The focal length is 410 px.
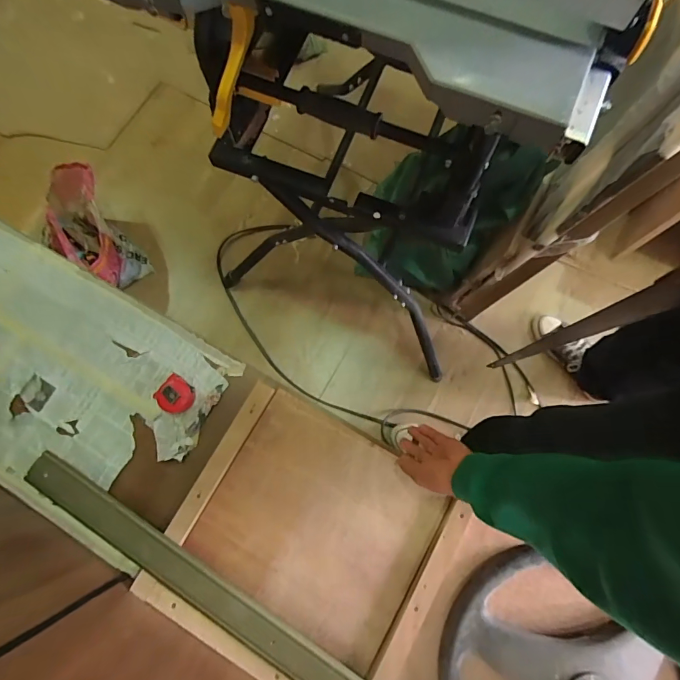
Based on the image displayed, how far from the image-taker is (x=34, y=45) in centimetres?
122.8

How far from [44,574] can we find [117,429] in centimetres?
24.2

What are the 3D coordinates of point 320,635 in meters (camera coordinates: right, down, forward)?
(-0.032, 0.479, 0.666)

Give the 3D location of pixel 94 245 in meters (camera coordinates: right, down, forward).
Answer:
(-0.676, -0.260, 1.131)

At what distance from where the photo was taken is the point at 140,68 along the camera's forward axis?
1331 millimetres

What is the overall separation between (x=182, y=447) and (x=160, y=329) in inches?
9.28

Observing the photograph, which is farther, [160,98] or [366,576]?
[160,98]

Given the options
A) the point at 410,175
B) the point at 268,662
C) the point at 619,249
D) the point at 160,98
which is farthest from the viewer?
the point at 160,98

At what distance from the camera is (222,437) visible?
0.753m

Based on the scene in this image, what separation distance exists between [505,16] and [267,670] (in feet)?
2.968

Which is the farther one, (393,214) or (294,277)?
(294,277)

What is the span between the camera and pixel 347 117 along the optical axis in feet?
1.837

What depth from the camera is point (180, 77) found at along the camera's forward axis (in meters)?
1.332

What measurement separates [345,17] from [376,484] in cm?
66.8

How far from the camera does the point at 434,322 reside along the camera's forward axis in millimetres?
1222

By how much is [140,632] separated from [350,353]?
2.572ft

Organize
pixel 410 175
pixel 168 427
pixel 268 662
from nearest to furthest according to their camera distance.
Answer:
pixel 268 662 < pixel 168 427 < pixel 410 175

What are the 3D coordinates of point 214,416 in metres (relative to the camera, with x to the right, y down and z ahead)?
(-0.234, 0.142, 0.766)

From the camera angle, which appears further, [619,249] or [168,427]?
[619,249]

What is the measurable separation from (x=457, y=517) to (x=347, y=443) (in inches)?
8.80

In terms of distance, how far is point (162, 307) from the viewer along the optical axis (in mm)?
1223

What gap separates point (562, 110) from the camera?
1.270 feet

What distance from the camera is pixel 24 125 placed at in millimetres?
1300
